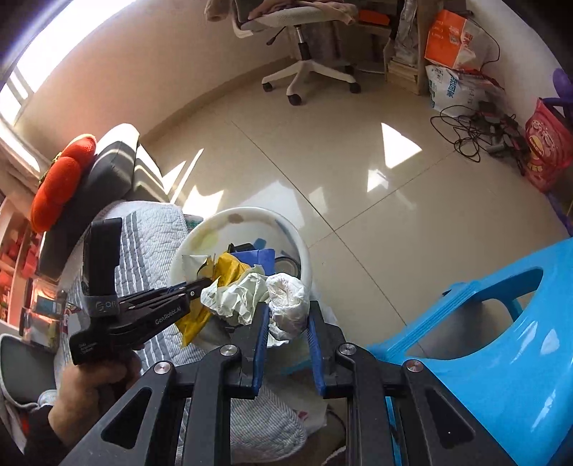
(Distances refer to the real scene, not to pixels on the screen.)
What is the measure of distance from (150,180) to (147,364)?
0.65 metres

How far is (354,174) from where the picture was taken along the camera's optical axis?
652 millimetres

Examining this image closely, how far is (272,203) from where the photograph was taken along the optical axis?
68.2 centimetres

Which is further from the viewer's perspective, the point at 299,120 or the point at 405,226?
the point at 299,120

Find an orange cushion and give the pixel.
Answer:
[61, 179]

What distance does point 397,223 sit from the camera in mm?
549

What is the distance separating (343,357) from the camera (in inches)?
2.91

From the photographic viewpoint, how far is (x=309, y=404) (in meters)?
0.33

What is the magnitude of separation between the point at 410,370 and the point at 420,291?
492 mm

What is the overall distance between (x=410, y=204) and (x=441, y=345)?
1.296 ft

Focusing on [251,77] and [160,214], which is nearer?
[160,214]

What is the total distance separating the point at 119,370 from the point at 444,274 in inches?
25.11

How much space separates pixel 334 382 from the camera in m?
0.07

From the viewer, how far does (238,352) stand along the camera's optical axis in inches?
3.03

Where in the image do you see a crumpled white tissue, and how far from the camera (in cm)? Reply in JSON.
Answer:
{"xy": [288, 301], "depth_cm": 11.0}

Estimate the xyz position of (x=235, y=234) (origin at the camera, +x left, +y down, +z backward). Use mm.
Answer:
(76, -25, -315)

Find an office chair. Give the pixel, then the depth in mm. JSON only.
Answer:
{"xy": [308, 68], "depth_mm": 877}

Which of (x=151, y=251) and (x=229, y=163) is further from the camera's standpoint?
(x=229, y=163)

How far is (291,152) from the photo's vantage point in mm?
763

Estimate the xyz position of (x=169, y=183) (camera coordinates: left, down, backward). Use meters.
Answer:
(0.560, -0.323, -0.902)
